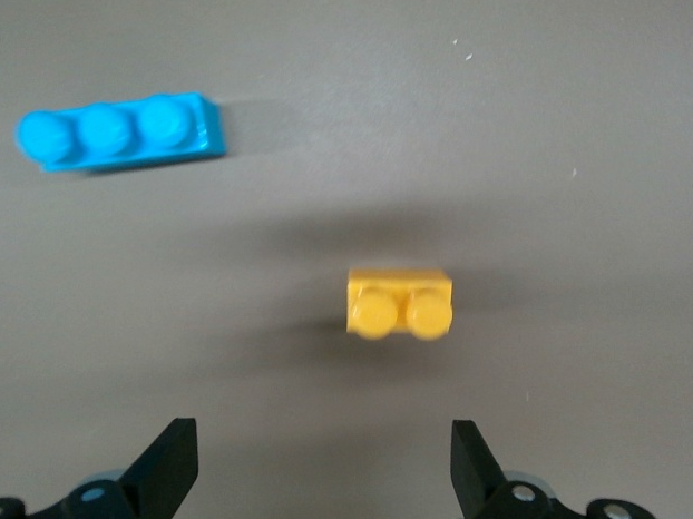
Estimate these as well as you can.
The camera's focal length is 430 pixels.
Along the viewing direction, how far away is the blue brick at (117,129) in centimetres?
Answer: 22.7 cm
Estimate how far from the lens the yellow block at (399,302) is. In centimetres, please.
Answer: 25.4 cm
does the point at (22,159) exceed 20 cm in distance from the camera
Answer: Yep
At what distance from the camera does the point at (597,246) appear in centimetres?
Answer: 28.9 cm
How far does the point at (407,224) lie from the point of view of this shot in centimetres?
Answer: 28.7 cm
What is the depth value of the point at (581,165) in centimetres?
Answer: 27.9 cm
Need depth of the point at (594,460) from the camera. In centimetres, please.
Answer: 32.1 cm
does the camera sit more than 20 cm from the point at (61,407)
Answer: Yep
